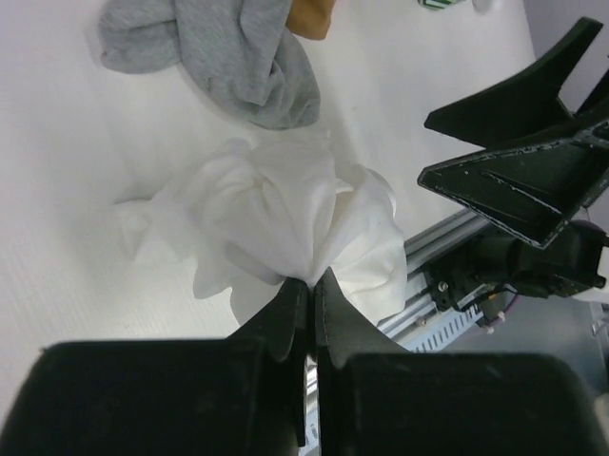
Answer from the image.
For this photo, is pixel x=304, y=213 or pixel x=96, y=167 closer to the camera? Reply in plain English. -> Between pixel x=96, y=167 and pixel x=304, y=213, the nearer to the camera turns out to be pixel x=304, y=213.
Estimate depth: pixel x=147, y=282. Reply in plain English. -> From the lens, pixel x=147, y=282 is about 12.6 in away.
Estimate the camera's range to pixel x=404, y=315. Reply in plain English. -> The z-distance from the camera to pixel x=404, y=315 is 18.2 in.
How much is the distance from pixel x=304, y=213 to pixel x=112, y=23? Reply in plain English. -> Measured point to point, pixel x=304, y=213 and pixel x=112, y=23 are 10.5 in apart.
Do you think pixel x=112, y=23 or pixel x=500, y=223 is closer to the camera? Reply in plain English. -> Depth-wise, of pixel x=112, y=23 and pixel x=500, y=223, the nearer is pixel x=500, y=223.
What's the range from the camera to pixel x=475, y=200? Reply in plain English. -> Measured from the camera, pixel x=475, y=200 is 8.7 in away.
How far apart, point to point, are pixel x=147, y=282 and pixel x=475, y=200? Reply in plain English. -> Pixel x=147, y=282 and pixel x=475, y=200 are 10.5 in apart.
